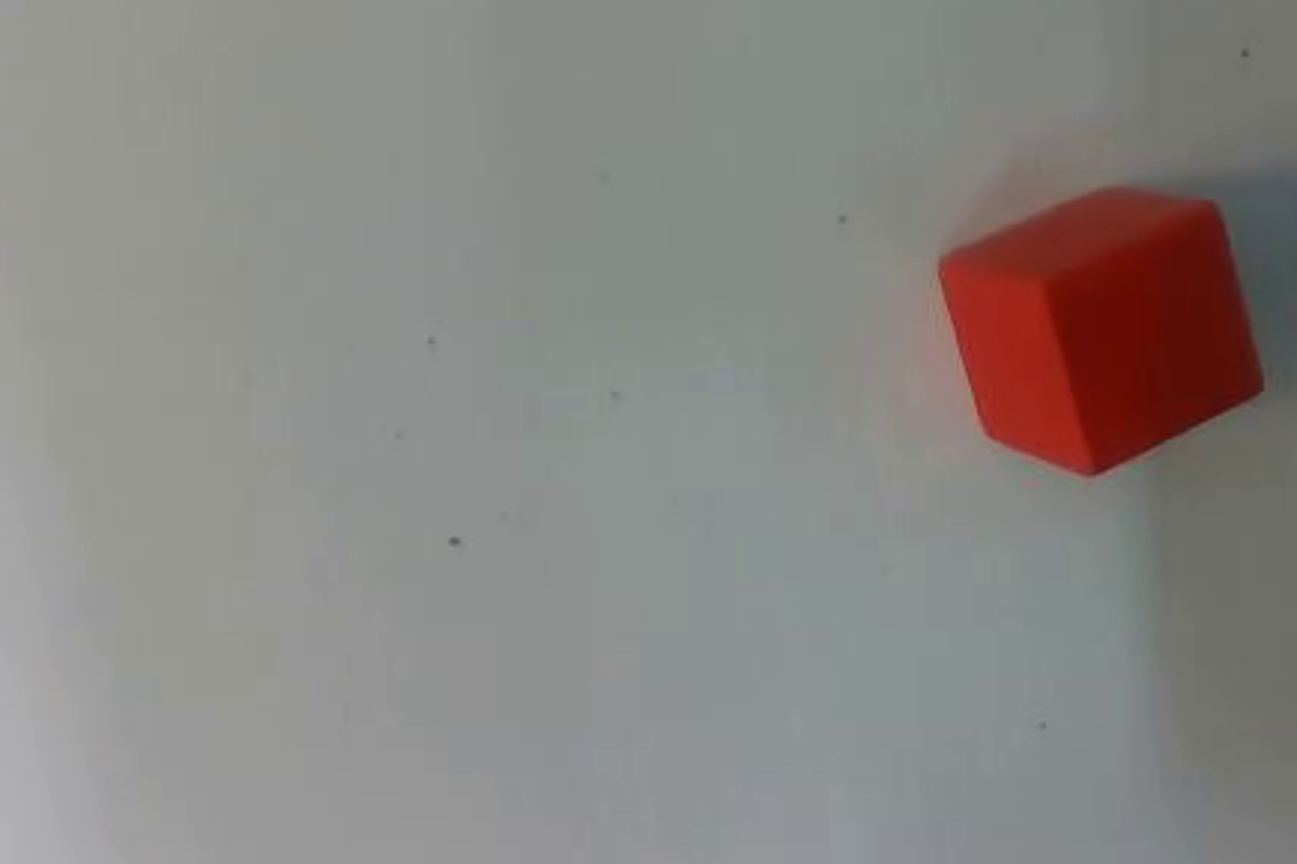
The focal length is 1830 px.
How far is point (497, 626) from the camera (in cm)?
23.7
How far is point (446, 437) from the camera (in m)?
0.231
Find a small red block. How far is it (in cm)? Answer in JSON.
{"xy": [1101, 321], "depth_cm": 23.7}
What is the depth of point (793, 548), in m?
0.254
